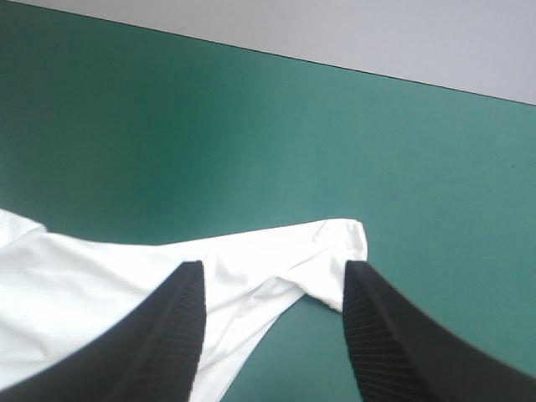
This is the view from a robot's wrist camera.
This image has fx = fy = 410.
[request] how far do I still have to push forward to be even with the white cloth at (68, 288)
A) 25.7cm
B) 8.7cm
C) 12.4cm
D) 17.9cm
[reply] A
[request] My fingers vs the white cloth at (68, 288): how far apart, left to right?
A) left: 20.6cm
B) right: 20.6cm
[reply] A
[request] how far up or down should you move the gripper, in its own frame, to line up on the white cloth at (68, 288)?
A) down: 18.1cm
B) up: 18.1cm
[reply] A
